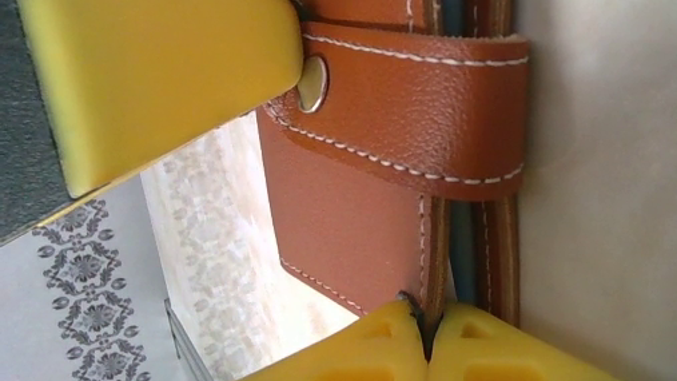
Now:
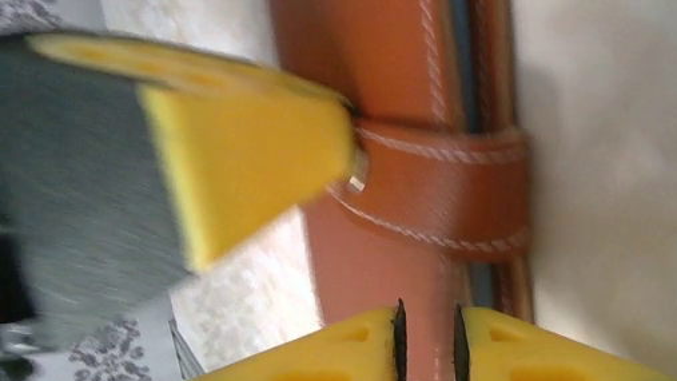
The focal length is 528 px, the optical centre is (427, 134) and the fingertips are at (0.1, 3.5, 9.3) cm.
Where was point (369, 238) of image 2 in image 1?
[330, 168]
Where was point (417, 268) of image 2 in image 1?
[389, 206]
